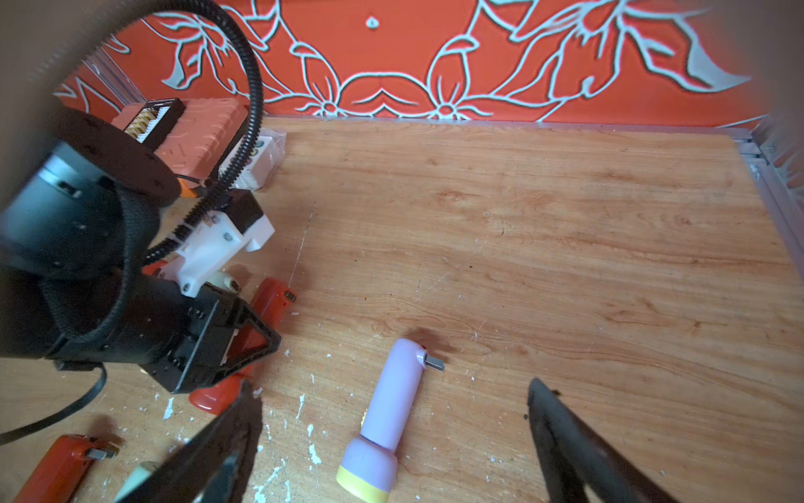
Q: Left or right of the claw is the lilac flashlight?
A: left
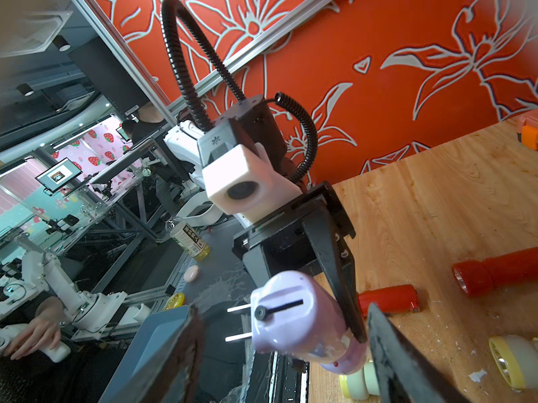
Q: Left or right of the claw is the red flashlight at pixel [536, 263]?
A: right
